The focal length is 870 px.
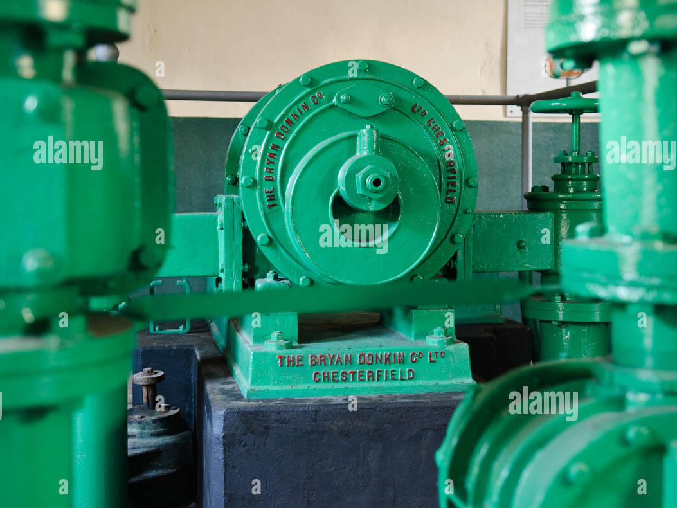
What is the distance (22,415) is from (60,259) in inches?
6.2

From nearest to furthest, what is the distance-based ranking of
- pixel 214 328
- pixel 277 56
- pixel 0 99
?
1. pixel 0 99
2. pixel 214 328
3. pixel 277 56

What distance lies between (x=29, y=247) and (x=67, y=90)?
0.47ft

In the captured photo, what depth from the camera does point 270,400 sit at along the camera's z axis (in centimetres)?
227

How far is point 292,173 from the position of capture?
2.31 m

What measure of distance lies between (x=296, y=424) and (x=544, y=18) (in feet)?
11.3

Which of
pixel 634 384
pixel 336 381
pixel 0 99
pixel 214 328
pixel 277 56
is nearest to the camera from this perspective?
pixel 0 99

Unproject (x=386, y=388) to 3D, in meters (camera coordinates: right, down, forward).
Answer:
(0.13, 0.37, 2.37)

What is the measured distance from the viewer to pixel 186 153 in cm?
434

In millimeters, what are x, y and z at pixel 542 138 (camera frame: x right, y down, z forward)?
(1143, -647, 4843)

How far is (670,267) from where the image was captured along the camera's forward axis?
83cm

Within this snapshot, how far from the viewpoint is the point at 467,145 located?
2.44 meters

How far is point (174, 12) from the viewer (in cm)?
448

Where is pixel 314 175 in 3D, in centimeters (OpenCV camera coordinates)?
(-6, -21, 228)

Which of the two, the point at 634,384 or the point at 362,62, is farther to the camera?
the point at 362,62

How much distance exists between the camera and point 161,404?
291 cm

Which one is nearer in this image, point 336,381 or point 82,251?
point 82,251

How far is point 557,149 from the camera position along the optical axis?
4.85 meters

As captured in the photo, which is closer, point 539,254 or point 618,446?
point 618,446

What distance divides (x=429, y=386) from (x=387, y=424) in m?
0.18

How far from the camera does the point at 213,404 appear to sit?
2.27m

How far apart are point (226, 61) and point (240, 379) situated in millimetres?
2519

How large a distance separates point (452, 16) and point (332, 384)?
3.02 m
